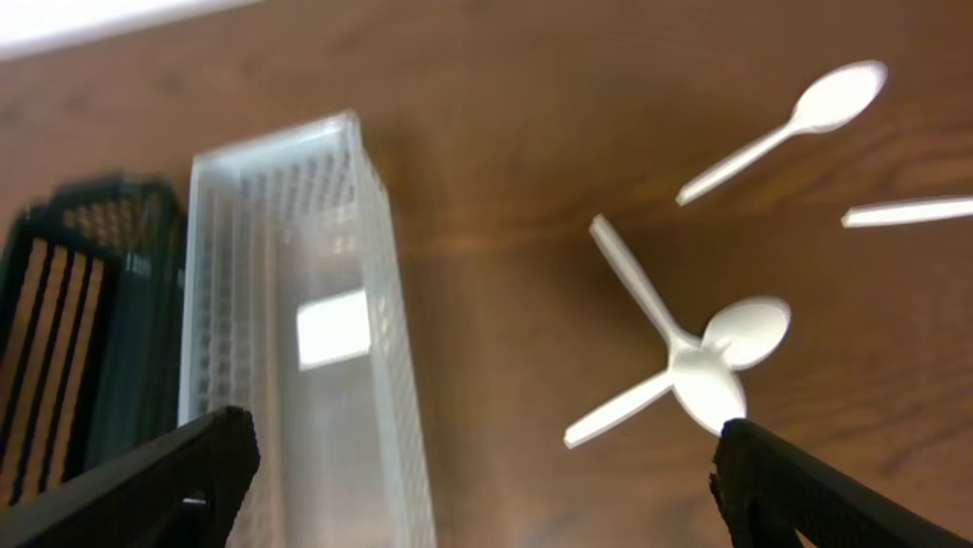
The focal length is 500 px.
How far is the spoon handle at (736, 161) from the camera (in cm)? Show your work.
Physical span ≈ 10.5 cm
Opposite edges: (676, 200), (790, 128)
Span in the image = √((790 - 676)² + (200 - 128)²) = 135 px
Depth = focal length × physical span / span in the image = 500 × 10.5 / 135 = 38.9 cm
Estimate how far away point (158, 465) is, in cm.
7.2
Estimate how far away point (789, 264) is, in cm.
33.6
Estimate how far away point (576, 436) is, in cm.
32.0
